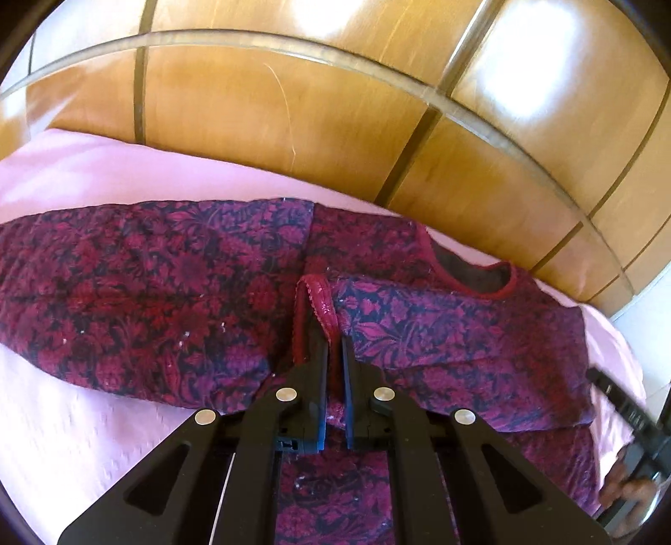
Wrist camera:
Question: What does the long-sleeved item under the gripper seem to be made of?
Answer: Soft printed fabric.

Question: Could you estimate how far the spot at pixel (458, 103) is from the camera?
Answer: 22.2 centimeters

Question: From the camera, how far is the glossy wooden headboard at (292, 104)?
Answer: 24.0 centimeters

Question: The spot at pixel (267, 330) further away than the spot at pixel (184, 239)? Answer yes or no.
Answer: no

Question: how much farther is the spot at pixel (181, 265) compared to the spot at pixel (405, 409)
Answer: 8.0 centimeters

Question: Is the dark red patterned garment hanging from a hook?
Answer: No, it is laid out on a flat pink surface.

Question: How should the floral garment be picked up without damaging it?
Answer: Pinch a fold gently and lift slowly.

